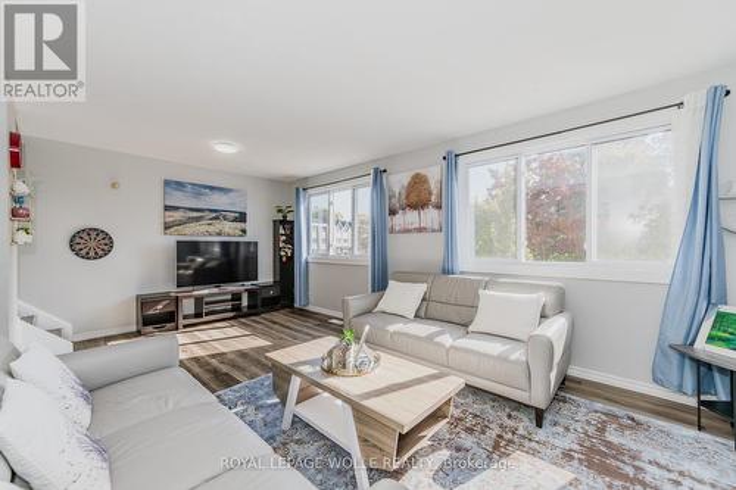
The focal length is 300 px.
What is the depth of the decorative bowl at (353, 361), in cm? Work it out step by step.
Endpoints: (321, 358), (379, 360)
True size: about 36.0 cm
Apparent size = sqrt((379 - 321)^2 + (360 - 358)^2) = 58 px
Distance = focal length * true size / apparent size = 300 * 36.0 / 58 = 186.2 cm
